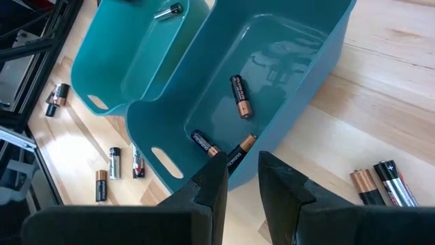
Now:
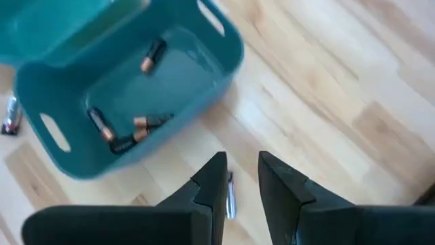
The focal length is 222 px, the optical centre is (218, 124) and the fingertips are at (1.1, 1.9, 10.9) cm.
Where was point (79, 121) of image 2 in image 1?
[185, 147]
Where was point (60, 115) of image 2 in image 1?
[168, 145]
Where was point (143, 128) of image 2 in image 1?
[248, 136]
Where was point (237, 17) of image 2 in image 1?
out of view
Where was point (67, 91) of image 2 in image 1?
[168, 121]
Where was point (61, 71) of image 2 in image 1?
[158, 103]
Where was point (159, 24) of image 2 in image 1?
[234, 21]
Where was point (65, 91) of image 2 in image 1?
[167, 122]
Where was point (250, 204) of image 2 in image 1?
out of view
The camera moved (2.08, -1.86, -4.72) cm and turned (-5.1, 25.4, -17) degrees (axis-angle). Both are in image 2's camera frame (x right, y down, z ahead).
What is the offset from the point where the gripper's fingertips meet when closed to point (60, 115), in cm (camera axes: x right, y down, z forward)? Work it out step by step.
In image 1: (168, 145)
Lens distortion: small
With the camera's turn undone = (168, 145) rotated by (5.1, -25.4, 17) degrees = (44, 91)
Shift in y = 91 - 115 = -24 px
Pixels from centre = 91 - 124 = -33 px
Depth = (focal length * move down - pixels from centre * move ahead) / shift = (222 * (-1.86) - (-33) * (-4.72)) / (-24) = (-412.92 - 155.76) / (-24) = -568.68 / (-24) = 23.7 cm
Right of the camera ≈ -17.1 cm
Down from the camera ≈ -1.0 cm
From the fingertips = (right, down, depth) - fingertips = (-17.1, -1.0, 23.7) - (1.1, 1.9, 10.9) = (-18.2, -2.9, 12.8) cm
Between the fingers? no
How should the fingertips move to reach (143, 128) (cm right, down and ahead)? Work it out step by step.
In image 1: (248, 136)
Lens distortion: small
With the camera's turn undone = (248, 136) rotated by (5.1, -25.4, 17) degrees = (147, 110)
Shift in y = 110 - 128 = -18 px
Pixels from centre = 110 - 124 = -14 px
Depth = (focal length * move down - pixels from centre * move ahead) / shift = (222 * (-1.86) - (-14) * (-4.72)) / (-18) = (-412.92 - 66.08) / (-18) = -479 / (-18) = 26.6 cm
Right of the camera = (x - centre x) * depth / focal length = (143 - 218) * 26.6 / 222 = -9.0 cm
Down from the camera = (y - centre y) * depth / focal length = (128 - 124) * 26.6 / 222 = 0.5 cm
From the fingertips = (right, down, depth) - fingertips = (-9.0, 0.5, 26.6) - (1.1, 1.9, 10.9) = (-10.1, -1.4, 15.7) cm
Between the fingers? no
